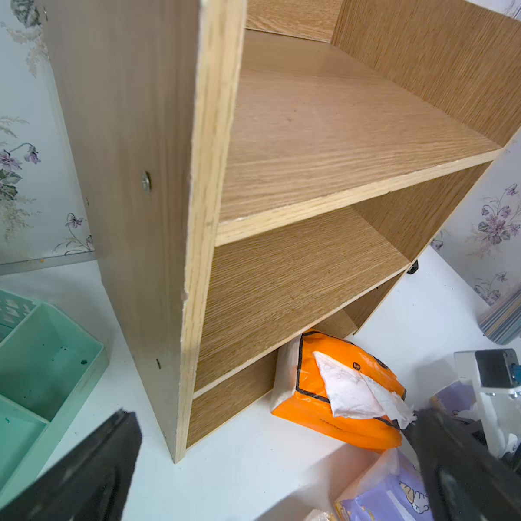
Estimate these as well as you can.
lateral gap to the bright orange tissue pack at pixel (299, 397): 2.4 centimeters to the right
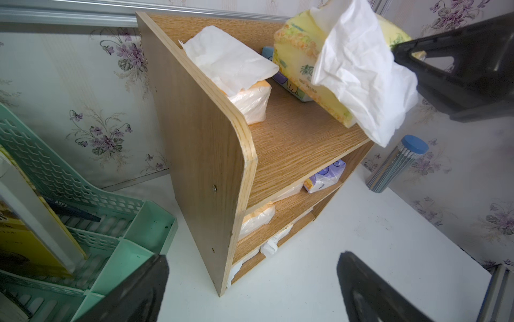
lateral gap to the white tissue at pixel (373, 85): 9.3 centimeters to the right
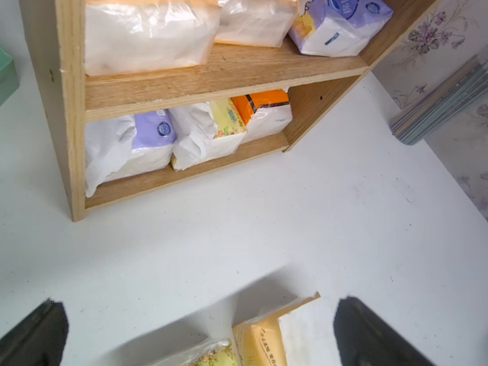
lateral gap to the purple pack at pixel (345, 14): 12.7 centimeters to the right
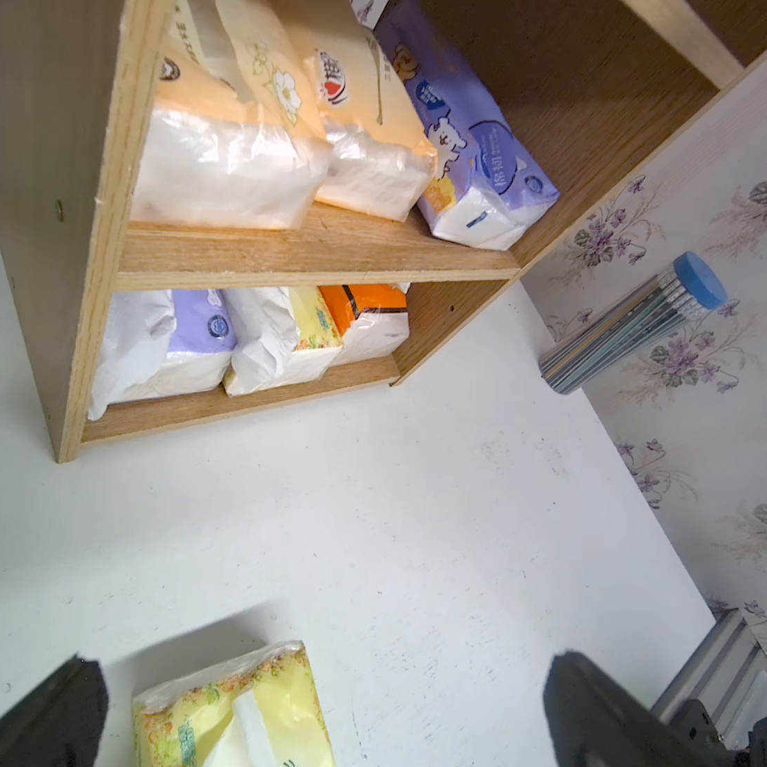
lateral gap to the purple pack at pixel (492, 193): 10.2 centimeters to the right
